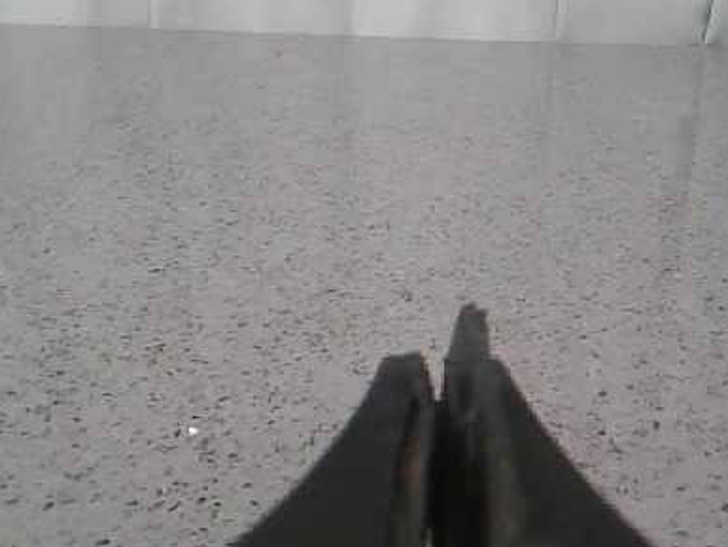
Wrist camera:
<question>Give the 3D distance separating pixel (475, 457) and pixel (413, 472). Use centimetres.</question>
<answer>0.7 cm.</answer>
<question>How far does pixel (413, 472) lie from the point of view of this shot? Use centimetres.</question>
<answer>9.9 cm.</answer>
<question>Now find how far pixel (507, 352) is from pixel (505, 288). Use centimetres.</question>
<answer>4.6 cm.</answer>
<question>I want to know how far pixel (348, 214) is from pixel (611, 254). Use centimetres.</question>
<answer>11.6 cm.</answer>
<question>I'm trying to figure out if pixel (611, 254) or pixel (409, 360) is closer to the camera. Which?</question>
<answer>Pixel (409, 360).</answer>
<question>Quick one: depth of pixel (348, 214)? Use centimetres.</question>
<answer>41.0 cm.</answer>
